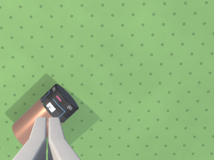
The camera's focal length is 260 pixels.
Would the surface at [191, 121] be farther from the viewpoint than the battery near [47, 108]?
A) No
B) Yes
B)
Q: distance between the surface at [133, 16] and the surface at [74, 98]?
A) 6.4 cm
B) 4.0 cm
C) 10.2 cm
C)
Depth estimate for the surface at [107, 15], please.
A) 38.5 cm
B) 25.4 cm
B)
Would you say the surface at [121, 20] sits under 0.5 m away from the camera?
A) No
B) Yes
B)
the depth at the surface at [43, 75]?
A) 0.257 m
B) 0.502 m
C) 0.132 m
A)
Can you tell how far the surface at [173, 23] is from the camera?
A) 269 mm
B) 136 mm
A)
